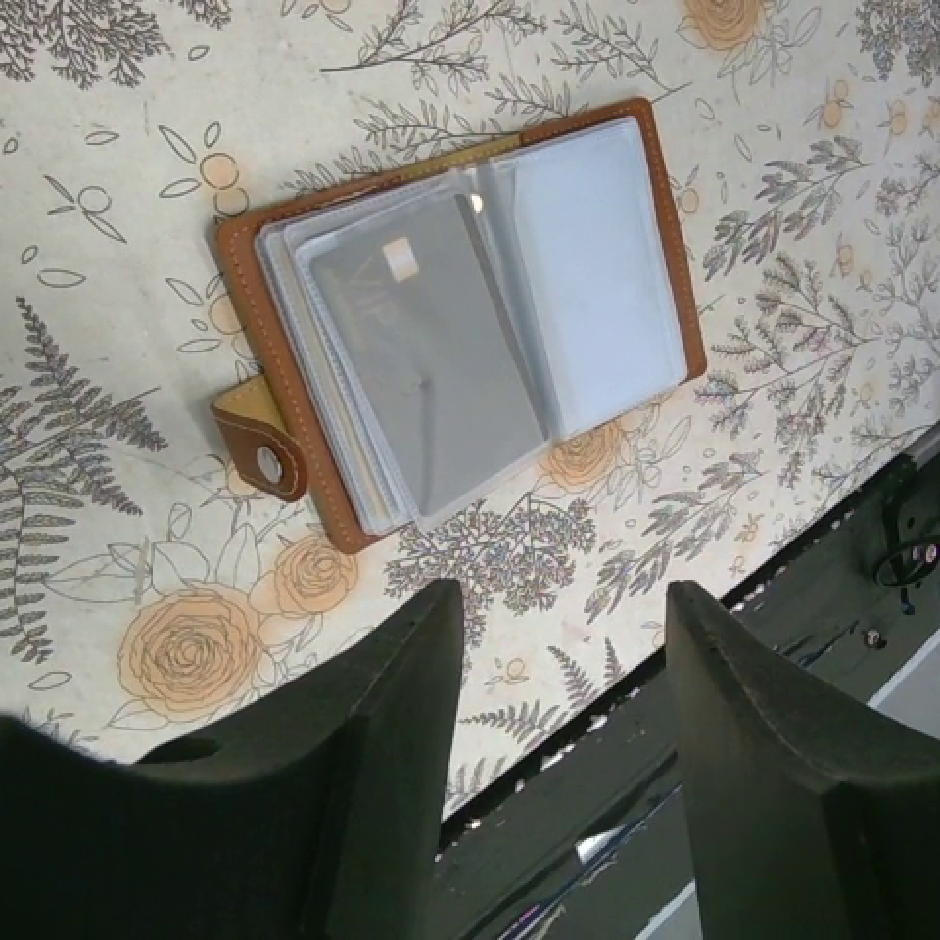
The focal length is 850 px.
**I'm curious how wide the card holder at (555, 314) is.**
Just about 100 mm.

